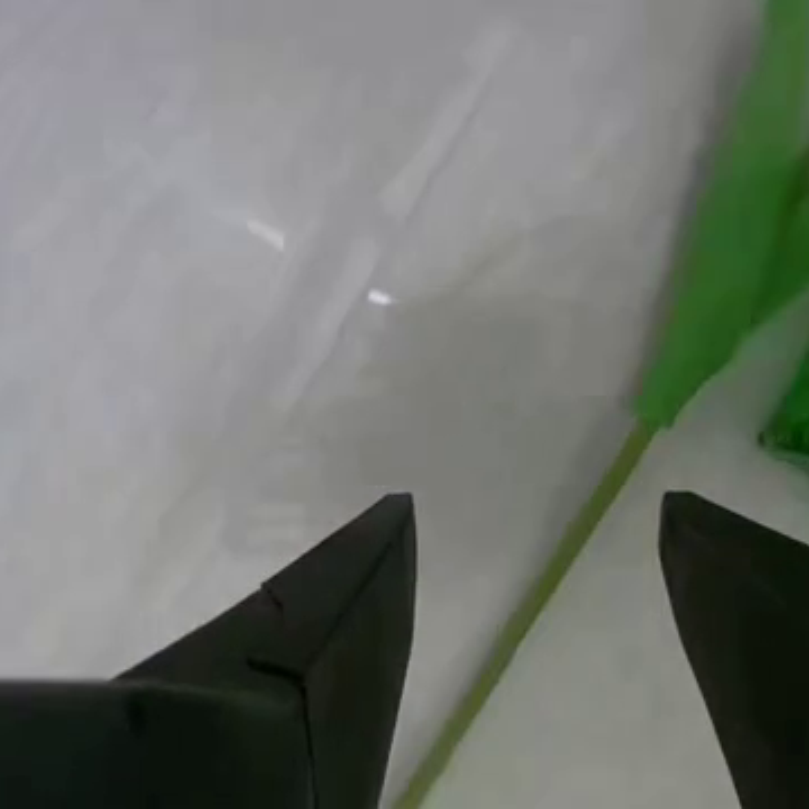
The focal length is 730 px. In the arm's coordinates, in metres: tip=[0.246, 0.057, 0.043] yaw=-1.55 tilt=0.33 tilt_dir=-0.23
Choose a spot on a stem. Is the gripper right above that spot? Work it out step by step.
Stem: pixel (520, 621)
Spot straight below the gripper: (496, 492)
Error right in the image ≈ 0.006 m
Error up in the image ≈ -0.029 m
Image right, in the arm's axes = (cos(yaw), sin(yaw)) = (cos(-1.55), sin(-1.55)) = (0.021, -1.000)
Image up, in the arm's axes = (-sin(yaw), cos(yaw)) = (1.000, 0.021)
Move = error right × image right + error up × image up = 0.006 × (0.021, -1.000) + (-0.029) × (1.000, 0.021) = (-0.029, -0.007) m
Target = tip + move = (0.246, 0.057) + (-0.029, -0.007) = (0.217, 0.050) m
Distance to move = √((-0.029)² + (-0.007)²) = 0.030 m
Lined up (within 0.02 m)? 0.030 ≥ 0.02, so no
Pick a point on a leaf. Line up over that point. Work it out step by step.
Leaf: pixel (735, 223)
Spot straight below the gripper: (496, 492)
Error right in the image ≈ 0.049 m
Error up in the image ≈ 0.057 m
Image right, in the arm's axes = (cos(yaw), sin(yaw)) = (cos(-1.55), sin(-1.55)) = (0.021, -1.000)
Image up, in the arm's axes = (-sin(yaw), cos(yaw)) = (1.000, 0.021)
Move = error right × image right + error up × image up = 0.049 × (0.021, -1.000) + 0.057 × (1.000, 0.021) = (0.058, -0.048) m
Target = tip + move = (0.246, 0.057) + (0.058, -0.048) = (0.304, 0.009) m
Distance to move = √(0.058² + (-0.048)²) = 0.075 m
Already lined up (within 0.02 m)? 0.075 ≥ 0.02, so no
